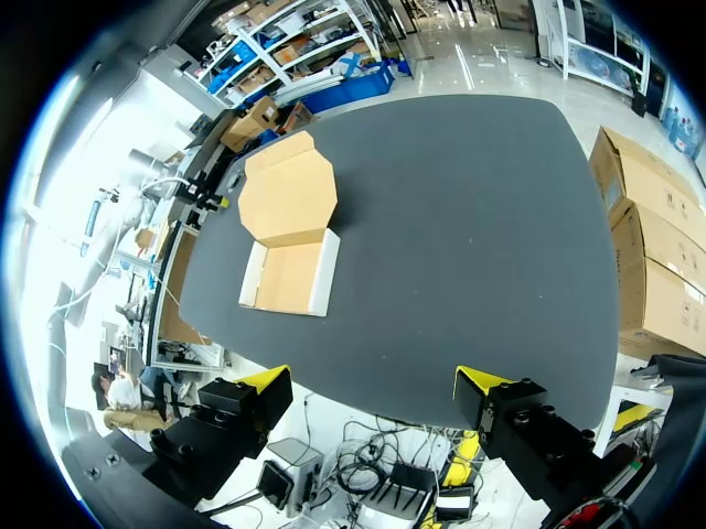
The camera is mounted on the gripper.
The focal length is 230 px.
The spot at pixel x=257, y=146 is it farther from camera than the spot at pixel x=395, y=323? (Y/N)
Y.

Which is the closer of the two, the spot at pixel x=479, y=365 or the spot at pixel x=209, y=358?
The spot at pixel x=479, y=365.

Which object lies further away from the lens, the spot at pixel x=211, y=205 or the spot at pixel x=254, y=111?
The spot at pixel x=254, y=111.

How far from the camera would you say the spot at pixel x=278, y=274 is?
44.8 cm.

